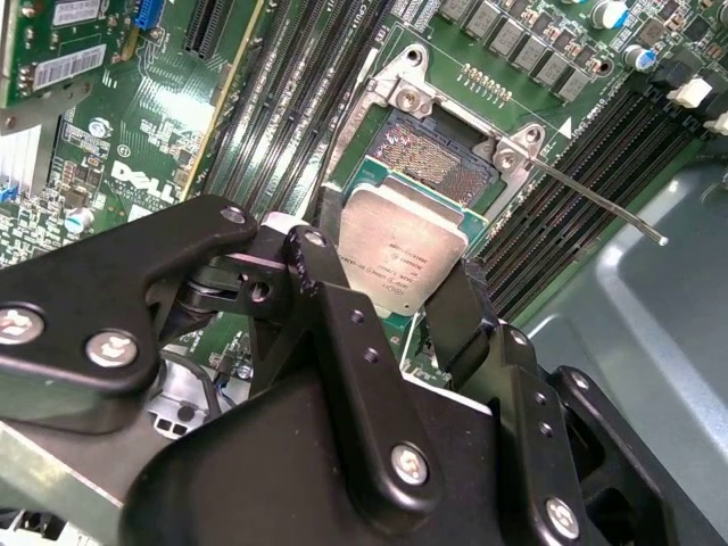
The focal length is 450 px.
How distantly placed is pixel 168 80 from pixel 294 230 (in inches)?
3.82

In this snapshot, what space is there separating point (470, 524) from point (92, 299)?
0.066m

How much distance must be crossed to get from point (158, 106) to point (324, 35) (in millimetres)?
69

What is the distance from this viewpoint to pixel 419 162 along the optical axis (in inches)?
7.08

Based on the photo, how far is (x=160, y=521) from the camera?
0.160 feet

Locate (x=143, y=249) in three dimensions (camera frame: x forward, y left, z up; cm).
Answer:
(8.1, 4.0, 0.4)

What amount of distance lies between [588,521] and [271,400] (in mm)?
54

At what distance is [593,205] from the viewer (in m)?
0.190

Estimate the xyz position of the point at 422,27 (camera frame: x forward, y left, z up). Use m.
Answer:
(0.155, -0.021, 0.084)

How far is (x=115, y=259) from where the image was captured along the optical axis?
0.248 feet

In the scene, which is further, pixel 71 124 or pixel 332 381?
pixel 71 124

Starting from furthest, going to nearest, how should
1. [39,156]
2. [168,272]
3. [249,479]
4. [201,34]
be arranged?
1. [39,156]
2. [201,34]
3. [168,272]
4. [249,479]

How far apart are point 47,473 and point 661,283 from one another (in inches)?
7.87

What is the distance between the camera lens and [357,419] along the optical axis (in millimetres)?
66

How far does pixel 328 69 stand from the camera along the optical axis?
0.532 feet

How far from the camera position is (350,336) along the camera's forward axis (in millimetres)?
81

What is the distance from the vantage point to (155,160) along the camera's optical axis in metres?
0.183

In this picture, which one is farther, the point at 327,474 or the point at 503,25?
the point at 503,25

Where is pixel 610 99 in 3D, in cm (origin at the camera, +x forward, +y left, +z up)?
(16.8, -9.4, 6.5)

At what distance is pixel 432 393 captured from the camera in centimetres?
9.0

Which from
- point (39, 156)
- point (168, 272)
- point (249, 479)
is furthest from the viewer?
point (39, 156)

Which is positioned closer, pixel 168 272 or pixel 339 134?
pixel 168 272

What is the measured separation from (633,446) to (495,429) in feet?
0.111
